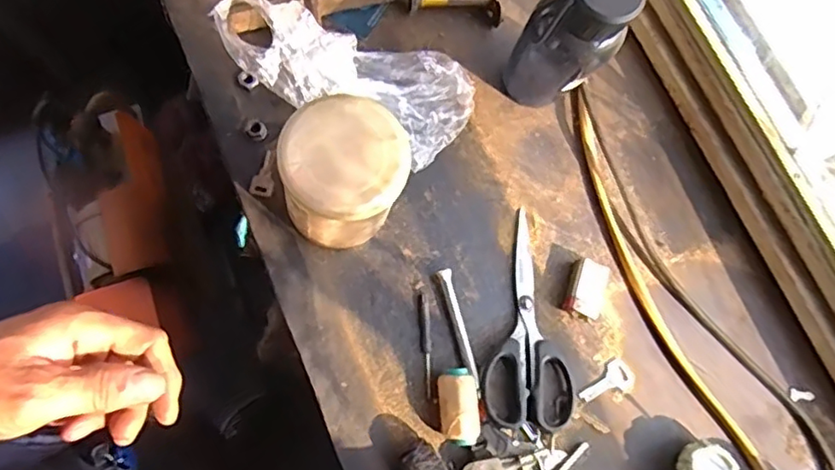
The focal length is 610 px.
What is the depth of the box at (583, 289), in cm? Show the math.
Edges: (593, 260), (579, 317)
Actual size ≈ 4.8 cm
Apparent size = sqrt((593 - 579)^2 + (317 - 260)^2) = 59 px
Distance = focal length * actual size / apparent size = 610 * 4.8 / 59 = 49.6 cm
